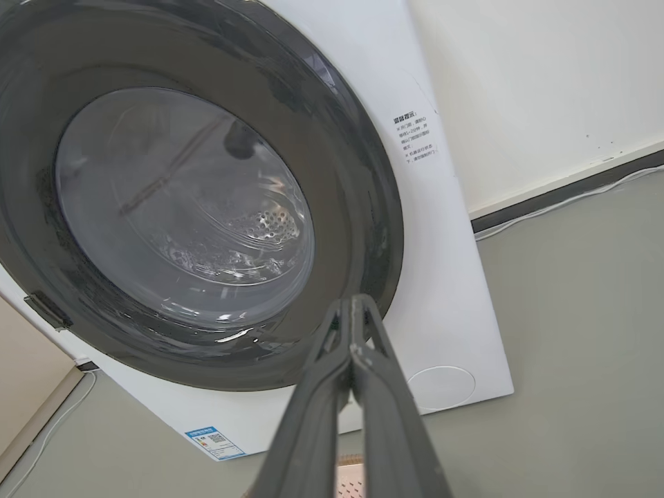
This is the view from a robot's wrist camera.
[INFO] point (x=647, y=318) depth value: 0.477 m.
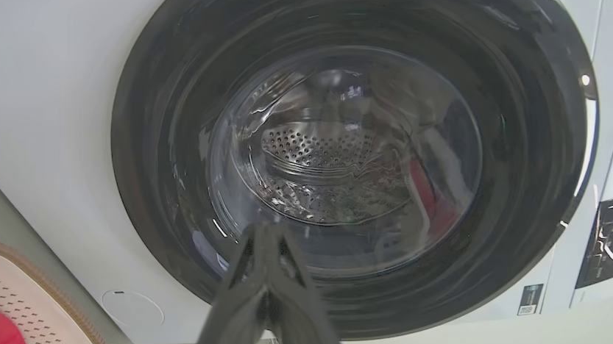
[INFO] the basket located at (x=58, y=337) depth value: 0.370 m.
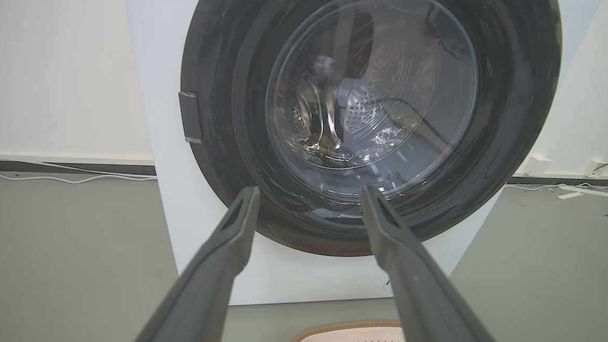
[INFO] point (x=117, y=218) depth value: 0.697 m.
